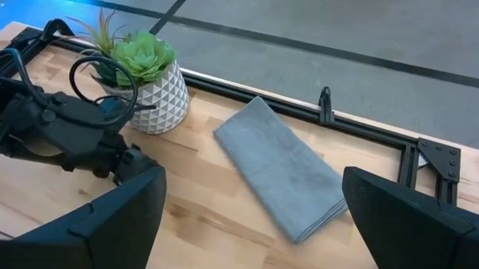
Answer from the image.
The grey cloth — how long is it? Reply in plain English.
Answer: The true length of the grey cloth, not its pixel size, is 23.6 cm.
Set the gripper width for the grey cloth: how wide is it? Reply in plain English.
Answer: Width-wise, the grey cloth comes in at 11.9 cm.
